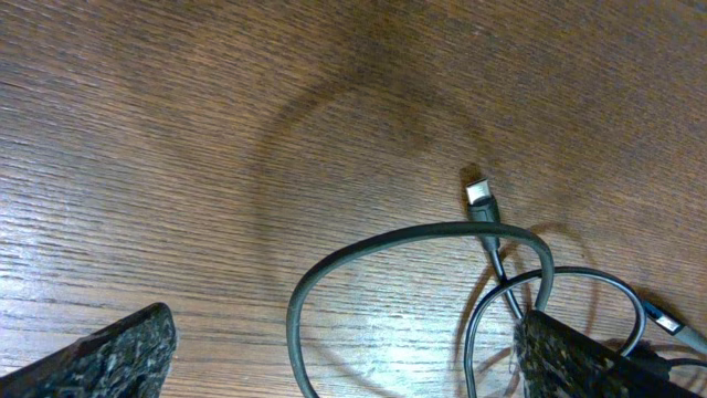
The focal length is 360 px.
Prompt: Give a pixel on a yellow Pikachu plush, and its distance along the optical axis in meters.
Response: I don't see a yellow Pikachu plush.

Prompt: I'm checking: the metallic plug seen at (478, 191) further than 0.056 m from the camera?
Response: Yes.

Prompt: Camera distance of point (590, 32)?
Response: Roughly 0.120 m.

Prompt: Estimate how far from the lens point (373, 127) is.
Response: About 0.118 m.

